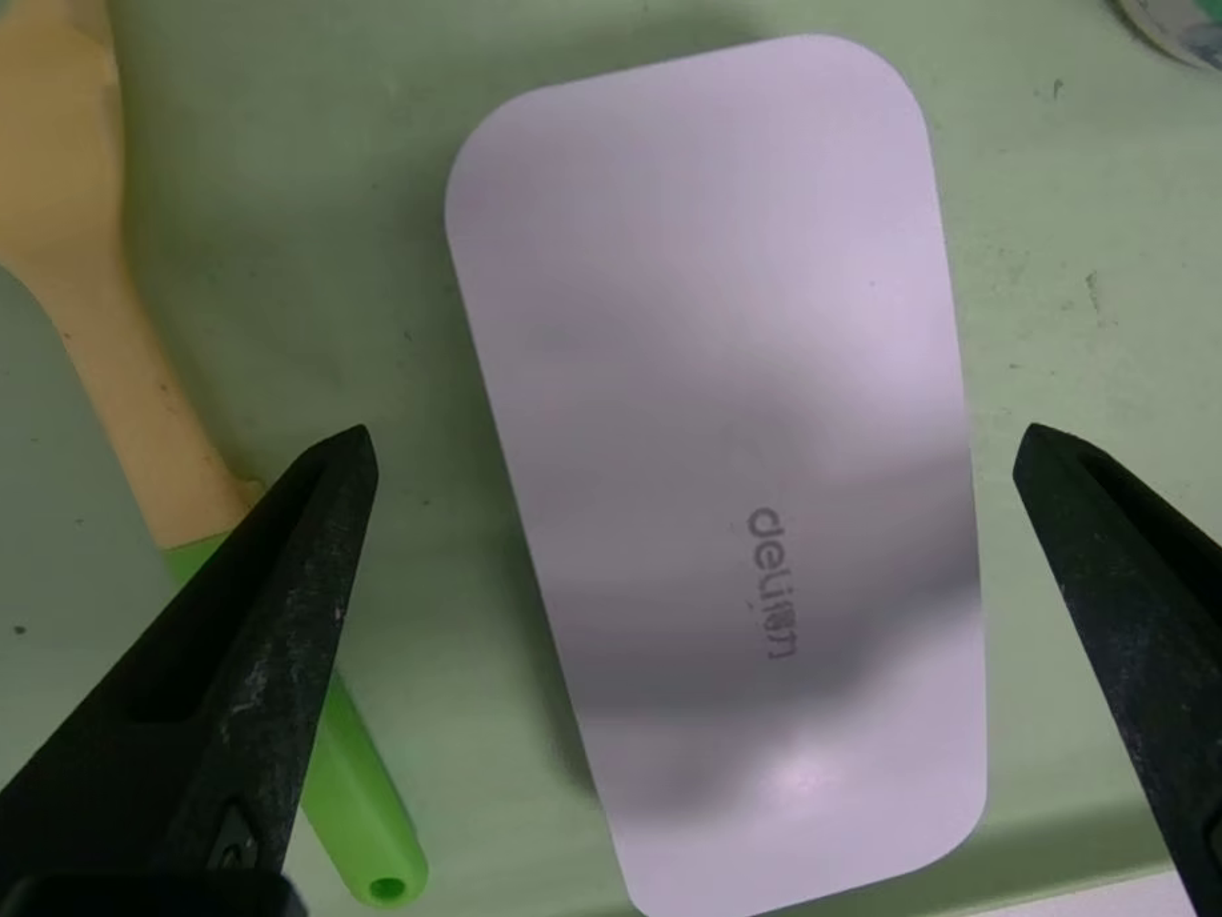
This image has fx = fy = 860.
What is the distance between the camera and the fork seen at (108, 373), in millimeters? ~116 mm
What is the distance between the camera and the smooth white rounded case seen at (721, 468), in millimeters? ~113 mm
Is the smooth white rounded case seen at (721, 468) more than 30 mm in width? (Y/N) Y
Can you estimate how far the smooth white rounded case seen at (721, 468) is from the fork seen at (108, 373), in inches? ~3.3 in
